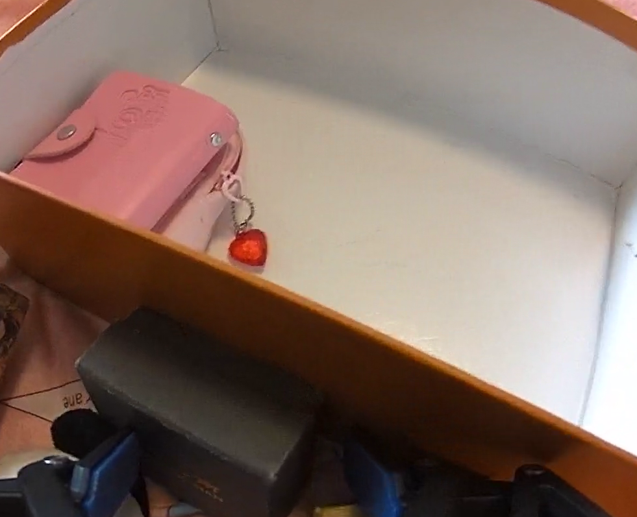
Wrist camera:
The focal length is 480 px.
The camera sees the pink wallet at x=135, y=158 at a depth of 19.7cm.
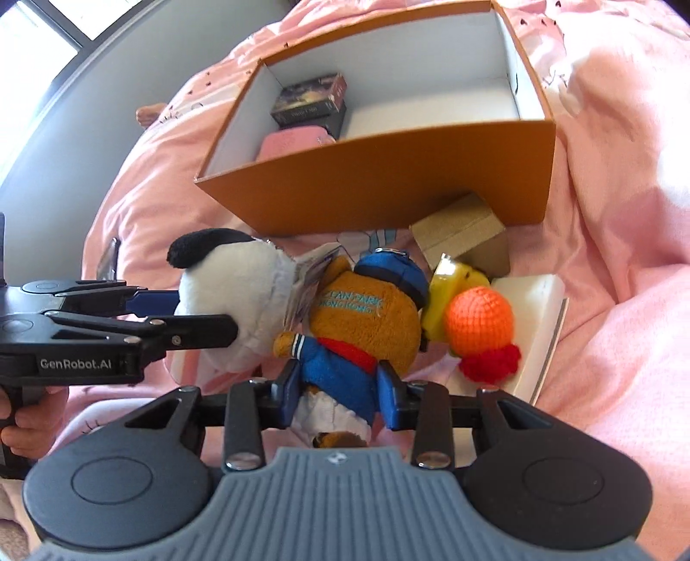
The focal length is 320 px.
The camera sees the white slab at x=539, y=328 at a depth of 17.0cm.
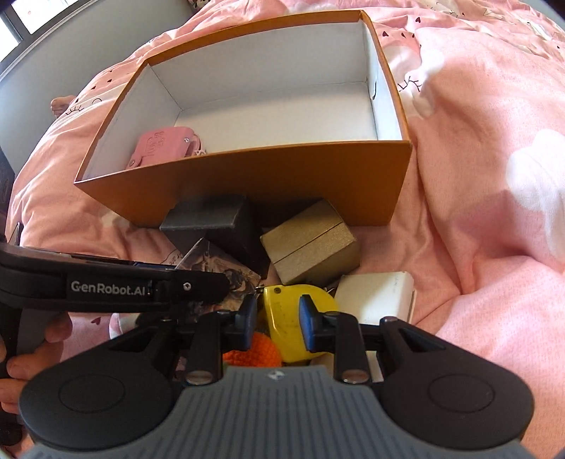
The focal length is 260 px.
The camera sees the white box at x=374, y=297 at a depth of 17.9cm.
